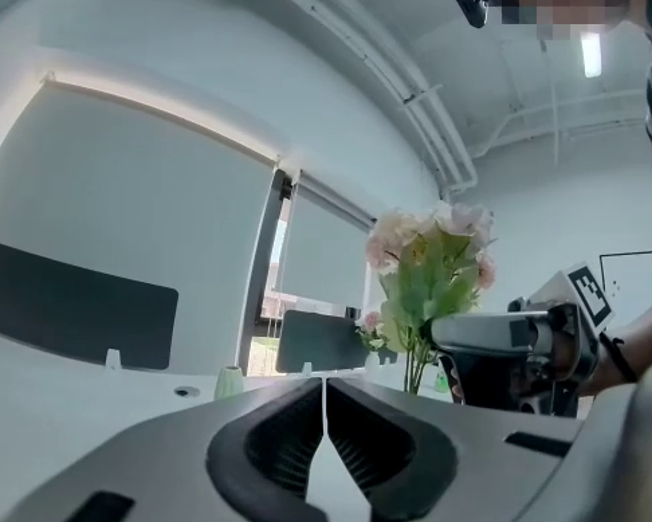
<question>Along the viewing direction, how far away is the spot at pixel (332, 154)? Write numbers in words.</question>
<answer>One thousand twenty-three millimetres.</answer>
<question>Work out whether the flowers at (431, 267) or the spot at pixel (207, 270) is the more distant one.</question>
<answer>The spot at pixel (207, 270).</answer>
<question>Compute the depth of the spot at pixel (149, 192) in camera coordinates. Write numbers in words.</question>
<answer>Five hundred sixty-nine millimetres.</answer>
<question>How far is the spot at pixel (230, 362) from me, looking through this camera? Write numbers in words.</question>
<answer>Six hundred ninety-two millimetres.</answer>
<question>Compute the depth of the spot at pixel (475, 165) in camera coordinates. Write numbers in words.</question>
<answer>Two thousand one hundred thirty-seven millimetres.</answer>
